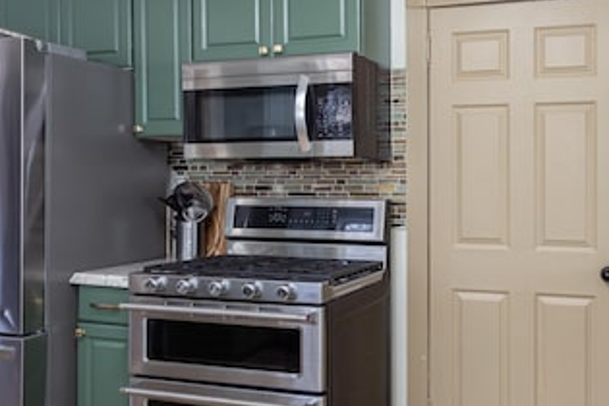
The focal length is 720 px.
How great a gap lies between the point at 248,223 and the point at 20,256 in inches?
37.2

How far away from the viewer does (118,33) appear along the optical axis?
130 inches

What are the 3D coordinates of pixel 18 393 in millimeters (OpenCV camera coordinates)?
(-1028, 696, 2753)

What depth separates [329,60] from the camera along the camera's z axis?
2794mm

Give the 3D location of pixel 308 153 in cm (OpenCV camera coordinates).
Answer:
(2, -19, 282)

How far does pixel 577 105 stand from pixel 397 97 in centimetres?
76

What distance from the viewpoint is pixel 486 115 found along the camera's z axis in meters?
2.93

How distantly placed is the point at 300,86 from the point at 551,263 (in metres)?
1.23

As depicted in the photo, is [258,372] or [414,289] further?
[414,289]

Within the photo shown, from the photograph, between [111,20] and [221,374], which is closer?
[221,374]

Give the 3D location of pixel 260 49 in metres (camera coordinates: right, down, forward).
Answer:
(-0.17, -0.62, 2.98)

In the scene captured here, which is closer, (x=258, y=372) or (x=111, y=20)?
(x=258, y=372)

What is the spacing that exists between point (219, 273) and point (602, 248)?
4.86 feet

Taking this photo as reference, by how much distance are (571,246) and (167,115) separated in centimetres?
180

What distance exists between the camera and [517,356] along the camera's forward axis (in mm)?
2876

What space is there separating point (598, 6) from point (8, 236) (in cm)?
239

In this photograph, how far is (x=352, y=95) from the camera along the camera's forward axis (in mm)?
2761

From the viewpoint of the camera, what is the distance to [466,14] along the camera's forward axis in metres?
2.96

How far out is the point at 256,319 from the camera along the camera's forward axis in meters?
2.45

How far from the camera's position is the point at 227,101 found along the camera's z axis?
3017 mm

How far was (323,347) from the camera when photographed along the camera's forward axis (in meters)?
2.38
